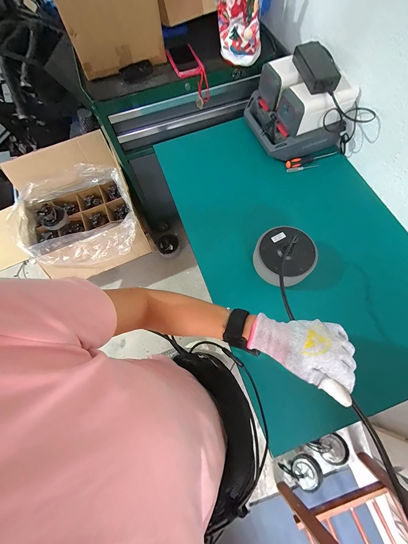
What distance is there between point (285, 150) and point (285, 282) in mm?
450

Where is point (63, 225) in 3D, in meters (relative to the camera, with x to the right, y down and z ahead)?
(-0.711, -0.236, 1.119)

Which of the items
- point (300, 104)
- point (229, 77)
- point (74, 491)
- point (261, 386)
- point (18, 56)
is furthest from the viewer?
point (18, 56)

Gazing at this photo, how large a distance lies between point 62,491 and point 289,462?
51.34 inches

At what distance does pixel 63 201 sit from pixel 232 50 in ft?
3.471

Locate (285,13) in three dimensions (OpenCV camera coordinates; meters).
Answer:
(0.290, -0.914, 0.781)

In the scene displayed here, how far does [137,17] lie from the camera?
0.720 metres

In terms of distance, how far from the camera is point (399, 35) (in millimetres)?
513

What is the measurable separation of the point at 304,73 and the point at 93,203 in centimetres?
106.5

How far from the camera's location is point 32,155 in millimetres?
1029

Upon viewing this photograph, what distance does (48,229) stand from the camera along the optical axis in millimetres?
1100

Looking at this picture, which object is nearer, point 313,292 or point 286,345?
point 286,345

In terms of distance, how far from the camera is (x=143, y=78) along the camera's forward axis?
2.411 ft

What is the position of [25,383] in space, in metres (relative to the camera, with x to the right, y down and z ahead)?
(-0.104, 0.065, 0.128)

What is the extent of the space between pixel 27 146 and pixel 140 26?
3.552 feet

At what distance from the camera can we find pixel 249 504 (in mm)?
1017

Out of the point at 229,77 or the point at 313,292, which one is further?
the point at 229,77

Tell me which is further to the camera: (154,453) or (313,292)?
(313,292)

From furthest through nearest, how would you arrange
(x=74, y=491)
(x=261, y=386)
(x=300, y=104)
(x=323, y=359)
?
(x=300, y=104) > (x=261, y=386) > (x=323, y=359) > (x=74, y=491)

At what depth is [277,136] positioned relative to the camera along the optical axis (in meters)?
0.748

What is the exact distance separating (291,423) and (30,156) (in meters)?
1.448

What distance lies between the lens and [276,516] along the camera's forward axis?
1009 millimetres

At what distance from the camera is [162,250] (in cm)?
133.9
